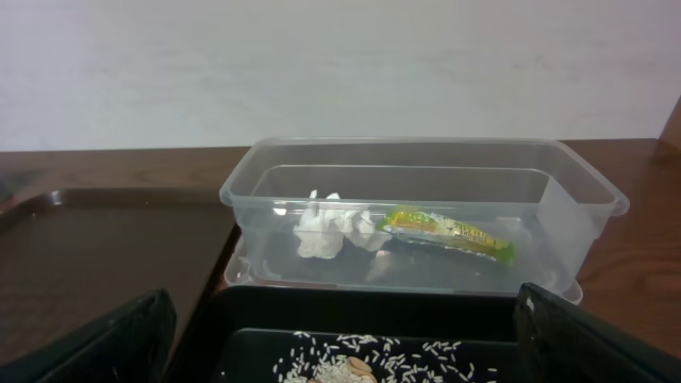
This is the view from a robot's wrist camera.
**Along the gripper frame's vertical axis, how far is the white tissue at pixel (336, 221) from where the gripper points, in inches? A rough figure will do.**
down 3

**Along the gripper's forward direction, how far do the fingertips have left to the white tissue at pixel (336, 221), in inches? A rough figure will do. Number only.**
7

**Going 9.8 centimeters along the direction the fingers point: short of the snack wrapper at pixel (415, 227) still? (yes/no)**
Yes

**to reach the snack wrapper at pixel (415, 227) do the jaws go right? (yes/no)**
Yes

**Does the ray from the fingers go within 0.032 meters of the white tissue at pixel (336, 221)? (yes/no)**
No

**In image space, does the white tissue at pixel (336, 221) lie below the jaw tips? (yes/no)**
No

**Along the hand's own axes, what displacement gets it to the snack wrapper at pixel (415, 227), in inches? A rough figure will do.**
right 2, down 3, forward 7

